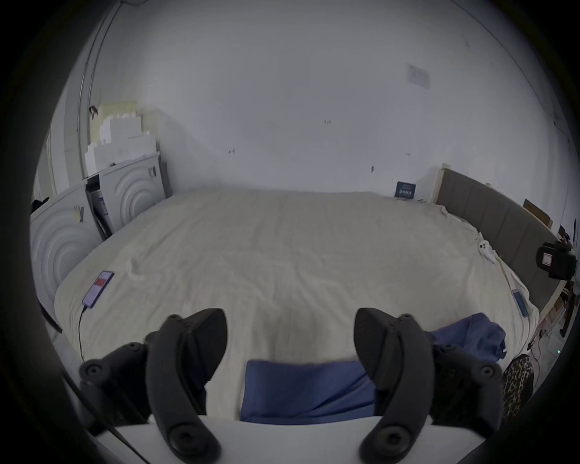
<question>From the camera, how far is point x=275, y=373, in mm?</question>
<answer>227 mm</answer>
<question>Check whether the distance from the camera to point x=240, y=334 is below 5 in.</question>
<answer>nope</answer>
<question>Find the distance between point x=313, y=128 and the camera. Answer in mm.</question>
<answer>946 mm</answer>
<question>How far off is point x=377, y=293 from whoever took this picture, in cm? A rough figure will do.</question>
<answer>38 cm</answer>
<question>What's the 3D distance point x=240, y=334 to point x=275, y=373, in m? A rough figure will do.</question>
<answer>0.10 m</answer>
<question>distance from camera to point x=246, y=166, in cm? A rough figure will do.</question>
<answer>110 cm</answer>
